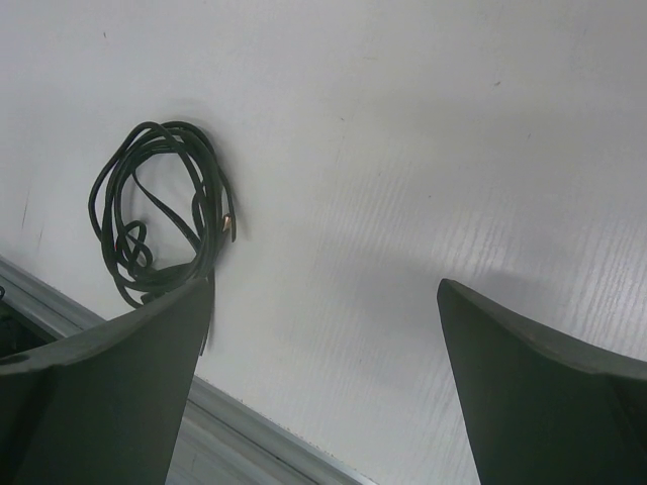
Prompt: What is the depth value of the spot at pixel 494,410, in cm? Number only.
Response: 10.1

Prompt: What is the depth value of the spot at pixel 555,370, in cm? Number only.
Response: 7.4

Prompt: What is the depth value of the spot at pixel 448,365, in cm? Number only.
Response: 23.4

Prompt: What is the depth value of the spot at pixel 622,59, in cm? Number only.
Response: 20.0

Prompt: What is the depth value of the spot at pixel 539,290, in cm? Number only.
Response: 21.3

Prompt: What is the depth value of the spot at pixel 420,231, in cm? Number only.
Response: 24.4

